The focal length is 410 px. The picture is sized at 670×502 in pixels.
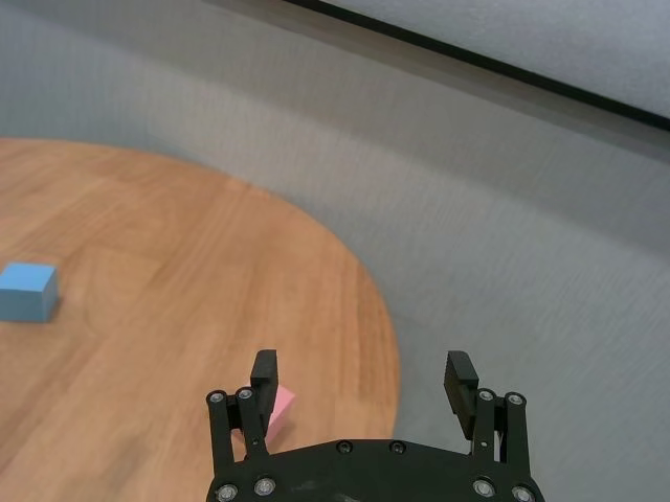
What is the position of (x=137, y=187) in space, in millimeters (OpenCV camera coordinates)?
(-241, -80, 502)

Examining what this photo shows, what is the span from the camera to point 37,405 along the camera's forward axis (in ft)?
0.818

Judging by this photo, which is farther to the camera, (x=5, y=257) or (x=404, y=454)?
(x=5, y=257)

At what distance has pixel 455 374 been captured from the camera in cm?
15.0

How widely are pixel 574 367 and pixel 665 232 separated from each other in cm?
21.7

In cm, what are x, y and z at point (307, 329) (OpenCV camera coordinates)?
(-2.5, 6.9, 37.2)

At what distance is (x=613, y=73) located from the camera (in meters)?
0.401

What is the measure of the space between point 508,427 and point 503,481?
0.027 meters

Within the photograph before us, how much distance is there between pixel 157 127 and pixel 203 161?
0.279 feet

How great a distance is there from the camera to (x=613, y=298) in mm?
513

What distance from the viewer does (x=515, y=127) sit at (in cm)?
46.5

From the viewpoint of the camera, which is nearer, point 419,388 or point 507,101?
point 507,101

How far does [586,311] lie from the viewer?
531 mm

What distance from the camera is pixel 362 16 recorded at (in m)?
0.437

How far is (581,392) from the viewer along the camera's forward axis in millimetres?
585

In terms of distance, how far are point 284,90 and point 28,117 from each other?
0.461 meters

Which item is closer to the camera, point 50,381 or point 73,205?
point 50,381
